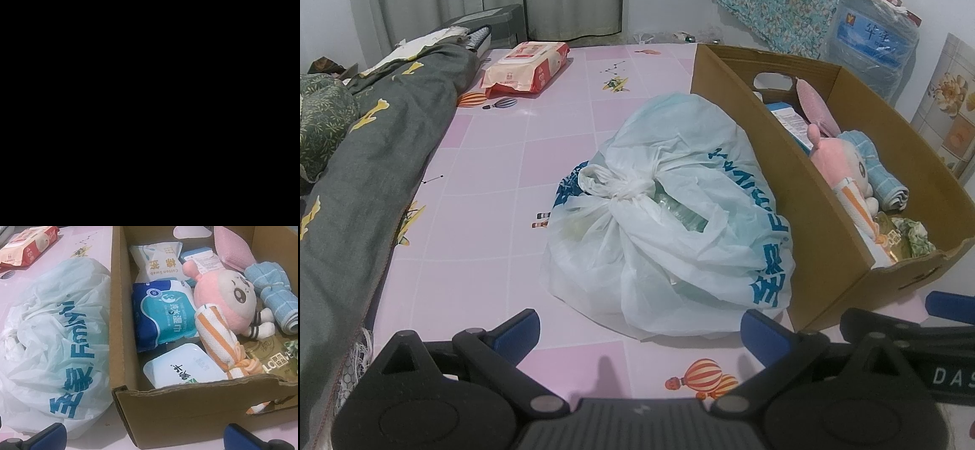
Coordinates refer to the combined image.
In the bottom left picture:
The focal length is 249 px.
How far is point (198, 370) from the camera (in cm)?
21.5
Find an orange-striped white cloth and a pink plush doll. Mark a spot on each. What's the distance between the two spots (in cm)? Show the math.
Orange-striped white cloth: at (220, 340), depth: about 21.2 cm
Pink plush doll: at (227, 298), depth: about 23.1 cm
Difference across the image: about 4.7 cm
Depth difference = 23.1 - 21.2 = 1.9 cm
Distance = sqrt(difference across the image^2 + depth difference^2) = sqrt(4.7^2 + 1.9^2) = 5.1 cm
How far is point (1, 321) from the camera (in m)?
0.385
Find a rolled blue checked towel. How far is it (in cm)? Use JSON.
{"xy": [281, 300], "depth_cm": 26.0}
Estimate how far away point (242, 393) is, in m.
0.159
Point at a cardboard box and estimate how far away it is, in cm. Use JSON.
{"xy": [194, 411], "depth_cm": 17.4}
